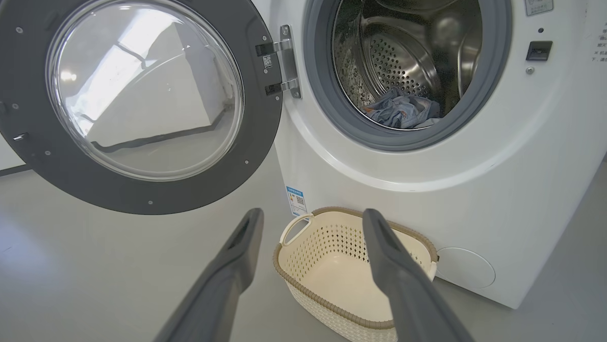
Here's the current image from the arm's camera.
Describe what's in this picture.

A white front-loading washing machine stands with its round door open and some cloth inside, with a cream basket on the floor below and two dark gripper fingers in front.

Estimate the distance from the camera to the drum seen at (402, 57). A rough figure will do.

approximately 65 cm

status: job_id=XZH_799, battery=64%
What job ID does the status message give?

XZH_799

What margin of depth does the surface at (265, 71) have over the surface at (369, 340)? A rough figure will do.

approximately 9 cm

Would the surface at (78, 257) be farther from the viewpoint than the surface at (219, 63)?

yes

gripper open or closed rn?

The gripper is open.

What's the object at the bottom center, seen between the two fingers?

It's an empty cream-colored basket with a tan rim.

